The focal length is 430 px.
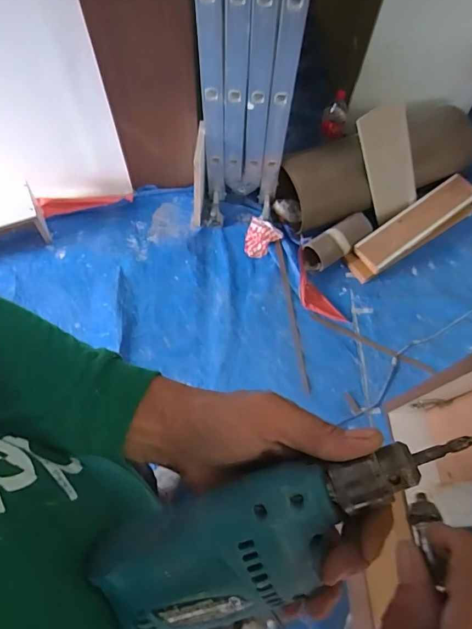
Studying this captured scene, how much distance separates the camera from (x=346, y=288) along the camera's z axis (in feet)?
5.353

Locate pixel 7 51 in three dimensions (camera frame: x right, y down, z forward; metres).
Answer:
(-0.717, -0.828, 1.360)

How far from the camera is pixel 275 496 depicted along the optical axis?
24.6cm

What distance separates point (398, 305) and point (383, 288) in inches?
3.43

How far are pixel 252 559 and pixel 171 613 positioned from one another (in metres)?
0.064

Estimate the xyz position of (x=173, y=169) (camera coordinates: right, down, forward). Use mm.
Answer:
(-247, -576, 1714)

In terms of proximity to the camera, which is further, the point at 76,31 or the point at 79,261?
the point at 79,261

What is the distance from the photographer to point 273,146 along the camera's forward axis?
1489 mm

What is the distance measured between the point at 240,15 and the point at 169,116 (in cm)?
45.9

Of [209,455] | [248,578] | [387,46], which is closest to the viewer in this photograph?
[248,578]

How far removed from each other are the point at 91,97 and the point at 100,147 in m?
0.206

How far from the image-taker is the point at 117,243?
171.6 centimetres

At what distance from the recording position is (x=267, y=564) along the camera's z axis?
0.787ft

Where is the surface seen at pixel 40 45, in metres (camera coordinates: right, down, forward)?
(-0.603, -0.833, 1.336)

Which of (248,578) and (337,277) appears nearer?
(248,578)

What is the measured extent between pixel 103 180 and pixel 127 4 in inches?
28.55

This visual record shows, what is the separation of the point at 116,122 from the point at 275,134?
0.576 meters

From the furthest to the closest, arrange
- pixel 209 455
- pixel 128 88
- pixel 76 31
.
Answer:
1. pixel 128 88
2. pixel 76 31
3. pixel 209 455

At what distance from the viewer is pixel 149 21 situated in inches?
47.59

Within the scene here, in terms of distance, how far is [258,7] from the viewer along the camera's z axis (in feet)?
3.528

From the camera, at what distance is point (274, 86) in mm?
1273

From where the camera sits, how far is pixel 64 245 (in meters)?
1.731

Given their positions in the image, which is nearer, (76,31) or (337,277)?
(76,31)
